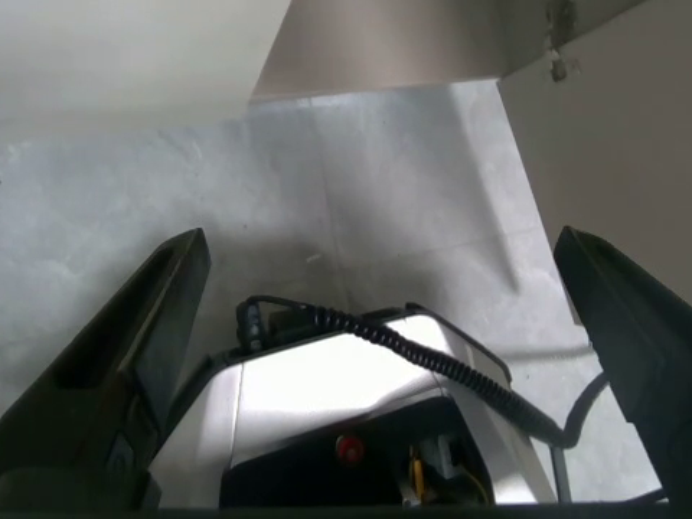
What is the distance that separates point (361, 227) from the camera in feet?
2.400

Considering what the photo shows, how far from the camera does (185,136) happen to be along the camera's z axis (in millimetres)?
639

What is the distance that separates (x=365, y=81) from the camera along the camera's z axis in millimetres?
588

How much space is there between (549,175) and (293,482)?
506 mm

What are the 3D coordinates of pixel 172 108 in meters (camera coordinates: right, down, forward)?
(-0.173, -0.150, 0.470)

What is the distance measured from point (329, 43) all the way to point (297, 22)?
0.044m

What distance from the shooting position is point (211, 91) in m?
0.448

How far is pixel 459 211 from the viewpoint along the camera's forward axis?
0.783 metres

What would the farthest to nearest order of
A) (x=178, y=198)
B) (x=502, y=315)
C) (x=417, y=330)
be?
(x=502, y=315)
(x=178, y=198)
(x=417, y=330)

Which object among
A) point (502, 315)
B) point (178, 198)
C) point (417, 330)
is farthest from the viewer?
point (502, 315)

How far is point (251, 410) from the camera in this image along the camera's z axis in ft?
1.488

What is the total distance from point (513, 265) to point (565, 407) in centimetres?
31.2

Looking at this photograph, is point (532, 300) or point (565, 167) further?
point (532, 300)

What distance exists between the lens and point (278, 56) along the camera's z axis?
0.543 meters

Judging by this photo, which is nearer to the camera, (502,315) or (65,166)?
(65,166)

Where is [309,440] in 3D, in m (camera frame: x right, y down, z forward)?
(-0.037, 0.184, 0.477)

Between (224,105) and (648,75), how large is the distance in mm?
438

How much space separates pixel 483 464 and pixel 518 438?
0.061 metres

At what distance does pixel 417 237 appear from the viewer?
0.763 metres

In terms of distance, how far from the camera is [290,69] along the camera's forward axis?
55.1cm

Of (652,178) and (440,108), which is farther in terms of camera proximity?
(440,108)

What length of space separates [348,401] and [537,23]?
1.654 feet

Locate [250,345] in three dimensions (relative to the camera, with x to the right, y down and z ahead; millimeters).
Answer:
(-96, 86, 474)
